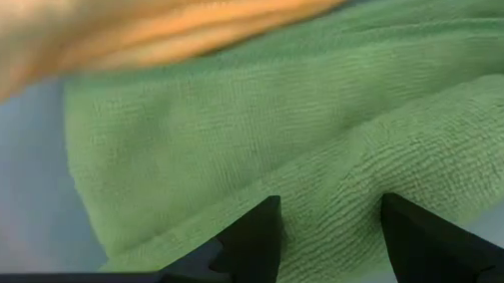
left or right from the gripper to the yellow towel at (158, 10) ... Left.
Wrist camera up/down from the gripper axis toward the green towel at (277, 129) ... Up.
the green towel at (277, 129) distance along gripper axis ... 34 mm.
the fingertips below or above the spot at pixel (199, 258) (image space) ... Above.
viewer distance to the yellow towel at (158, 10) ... 119 mm.
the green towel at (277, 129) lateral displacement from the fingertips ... 20 mm left.
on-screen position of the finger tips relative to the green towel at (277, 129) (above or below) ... Below.
